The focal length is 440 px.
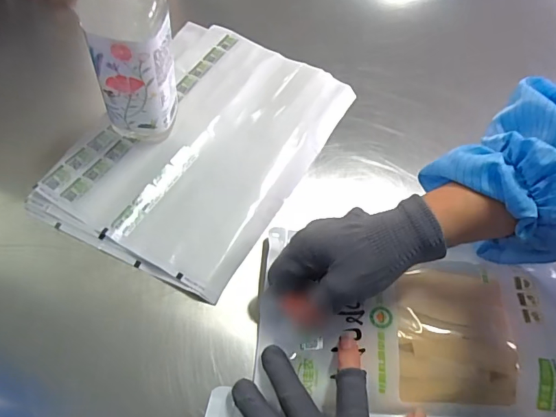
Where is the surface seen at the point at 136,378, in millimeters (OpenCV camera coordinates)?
(-209, 252, 648)

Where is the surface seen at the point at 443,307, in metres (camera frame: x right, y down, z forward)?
(0.136, 0.081, 0.359)

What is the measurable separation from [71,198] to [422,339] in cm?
32.4

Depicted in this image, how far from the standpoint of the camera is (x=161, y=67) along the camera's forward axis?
369 mm

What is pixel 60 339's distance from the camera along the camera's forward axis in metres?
0.616

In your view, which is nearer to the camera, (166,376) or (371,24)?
(166,376)

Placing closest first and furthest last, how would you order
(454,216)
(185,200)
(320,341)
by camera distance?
(454,216) < (320,341) < (185,200)

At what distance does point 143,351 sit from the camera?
0.673m

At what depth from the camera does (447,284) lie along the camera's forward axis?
1.218 ft

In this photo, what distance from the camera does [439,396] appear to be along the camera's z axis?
1.091 ft

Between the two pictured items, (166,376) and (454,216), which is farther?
(166,376)

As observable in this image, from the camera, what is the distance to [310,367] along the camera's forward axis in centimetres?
34.1

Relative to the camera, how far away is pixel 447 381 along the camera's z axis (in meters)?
0.335

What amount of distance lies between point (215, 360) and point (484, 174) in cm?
54.4

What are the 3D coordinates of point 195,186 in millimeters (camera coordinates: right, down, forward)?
(-79, -21, 420)

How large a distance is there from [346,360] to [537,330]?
0.159m

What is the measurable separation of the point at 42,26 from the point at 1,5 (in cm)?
5.2

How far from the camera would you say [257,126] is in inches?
18.28

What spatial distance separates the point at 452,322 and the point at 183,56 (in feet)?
1.291

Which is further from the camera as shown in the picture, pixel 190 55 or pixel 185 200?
pixel 190 55

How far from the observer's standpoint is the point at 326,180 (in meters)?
0.481

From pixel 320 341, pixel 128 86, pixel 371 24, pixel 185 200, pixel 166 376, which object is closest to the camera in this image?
pixel 320 341

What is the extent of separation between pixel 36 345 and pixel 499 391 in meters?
0.563
